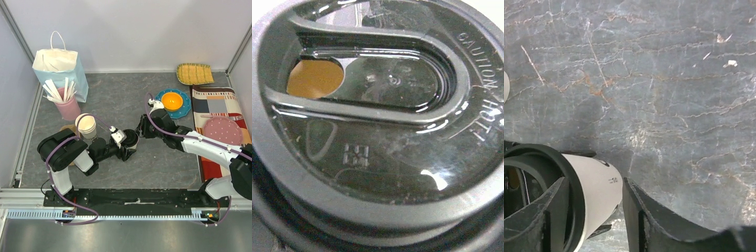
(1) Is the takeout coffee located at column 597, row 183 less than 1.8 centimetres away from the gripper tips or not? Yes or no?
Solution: no
